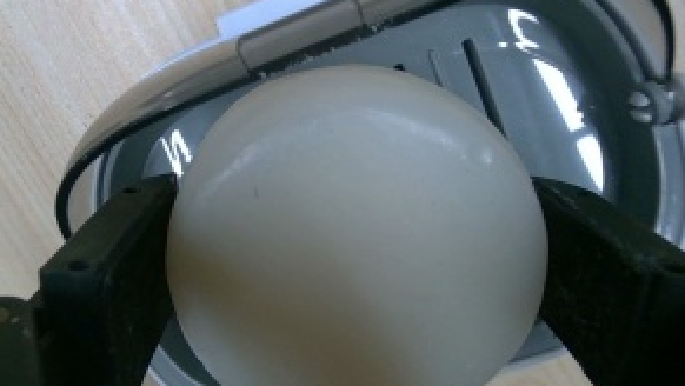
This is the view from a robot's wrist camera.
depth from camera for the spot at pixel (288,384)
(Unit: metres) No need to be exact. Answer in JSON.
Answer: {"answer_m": 0.09}
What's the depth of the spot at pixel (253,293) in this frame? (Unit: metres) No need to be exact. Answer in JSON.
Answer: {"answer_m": 0.08}
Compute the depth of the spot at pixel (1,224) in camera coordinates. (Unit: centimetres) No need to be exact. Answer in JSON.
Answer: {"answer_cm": 16}
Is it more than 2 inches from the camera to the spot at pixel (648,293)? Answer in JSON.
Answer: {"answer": true}
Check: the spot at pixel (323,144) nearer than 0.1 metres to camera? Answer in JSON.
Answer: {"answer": true}
